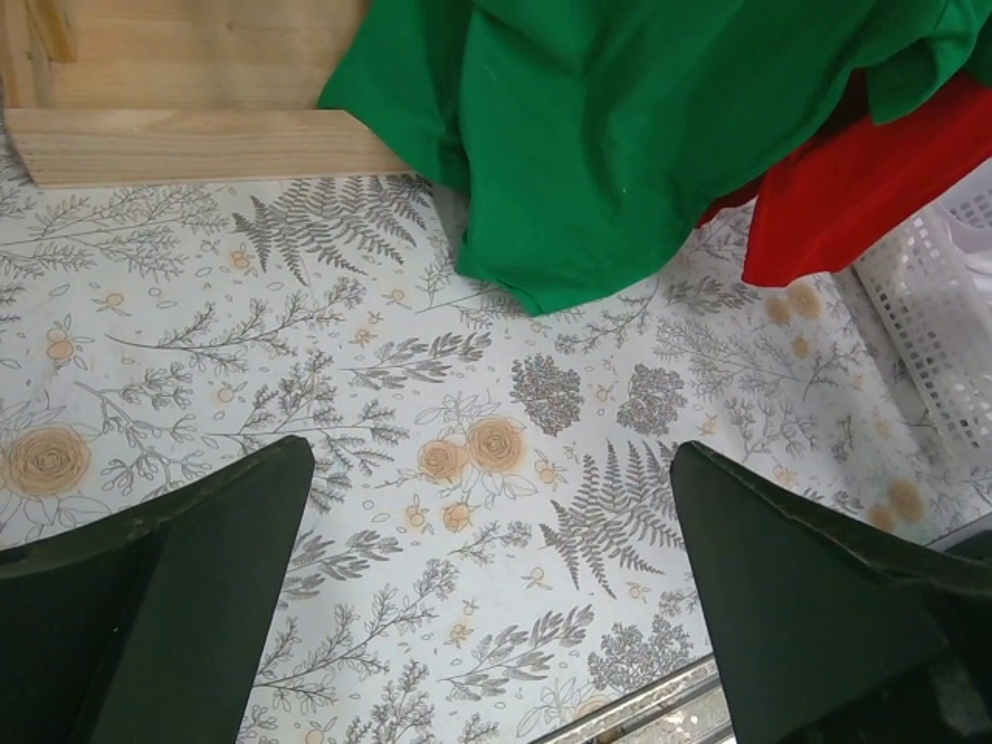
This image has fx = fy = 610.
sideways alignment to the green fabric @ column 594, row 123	Right 7.6 cm
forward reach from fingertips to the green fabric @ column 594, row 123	36.1 cm
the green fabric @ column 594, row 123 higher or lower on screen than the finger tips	Higher
